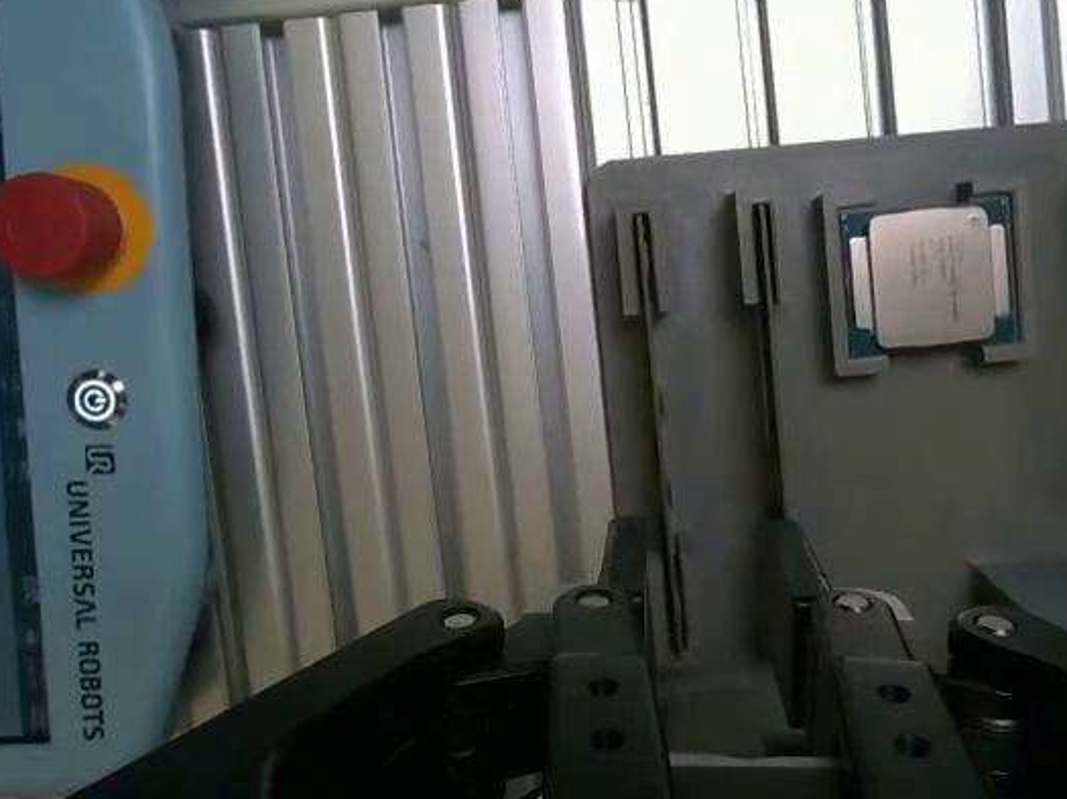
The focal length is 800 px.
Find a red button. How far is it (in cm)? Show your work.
Position in the image: (53, 224)
Edge pixels: (54, 175), (54, 281)
Apparent size = 281 - 175 = 106 px
Real size ~ 2.8 cm
Distance = focal length * real size / apparent size = 800 * 2.8 / 106 = 21.1 cm
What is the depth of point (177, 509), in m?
0.236
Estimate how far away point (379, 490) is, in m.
0.276
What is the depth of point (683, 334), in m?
0.265
